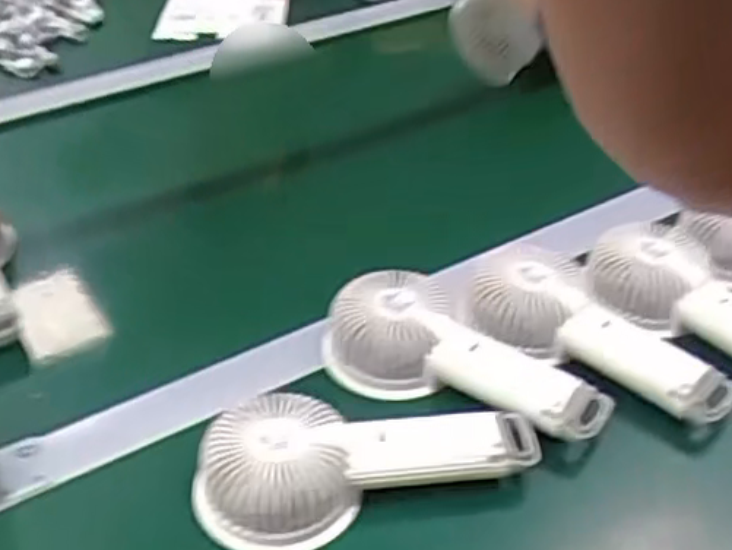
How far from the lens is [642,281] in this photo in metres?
0.604

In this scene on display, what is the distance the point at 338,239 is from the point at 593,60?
691 millimetres

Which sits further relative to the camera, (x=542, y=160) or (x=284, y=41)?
(x=284, y=41)

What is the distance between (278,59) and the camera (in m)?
1.044

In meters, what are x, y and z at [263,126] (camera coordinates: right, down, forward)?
(-0.121, -0.176, 1.078)

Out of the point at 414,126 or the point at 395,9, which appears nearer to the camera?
the point at 414,126

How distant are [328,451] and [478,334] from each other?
13.7 centimetres

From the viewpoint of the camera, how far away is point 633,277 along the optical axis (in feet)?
1.991

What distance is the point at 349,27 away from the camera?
1045mm

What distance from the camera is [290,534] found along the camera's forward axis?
469mm

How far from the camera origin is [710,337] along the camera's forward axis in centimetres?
58.0

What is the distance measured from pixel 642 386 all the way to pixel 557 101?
0.438 meters

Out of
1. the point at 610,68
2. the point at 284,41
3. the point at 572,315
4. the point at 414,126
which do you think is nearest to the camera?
the point at 610,68

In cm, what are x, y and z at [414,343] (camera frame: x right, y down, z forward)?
(2.9, 4.1, 55.2)

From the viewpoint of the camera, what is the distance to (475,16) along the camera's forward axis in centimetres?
86.4

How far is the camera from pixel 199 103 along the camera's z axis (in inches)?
39.63

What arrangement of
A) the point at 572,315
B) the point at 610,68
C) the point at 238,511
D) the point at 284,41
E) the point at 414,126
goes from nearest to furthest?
the point at 610,68
the point at 238,511
the point at 572,315
the point at 414,126
the point at 284,41

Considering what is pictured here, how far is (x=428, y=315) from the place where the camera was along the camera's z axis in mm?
560

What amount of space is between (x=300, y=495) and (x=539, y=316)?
0.199 metres

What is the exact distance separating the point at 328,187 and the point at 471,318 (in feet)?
1.026

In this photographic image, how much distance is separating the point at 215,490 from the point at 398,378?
139mm

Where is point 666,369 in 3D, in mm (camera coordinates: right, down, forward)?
(180, 56, 543)

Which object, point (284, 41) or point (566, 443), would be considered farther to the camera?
point (284, 41)
